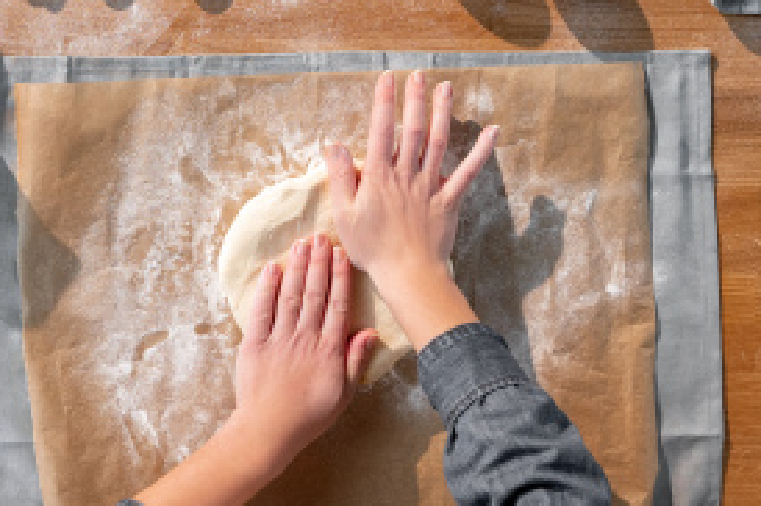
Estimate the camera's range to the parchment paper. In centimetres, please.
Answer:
Roughly 94.0 centimetres.
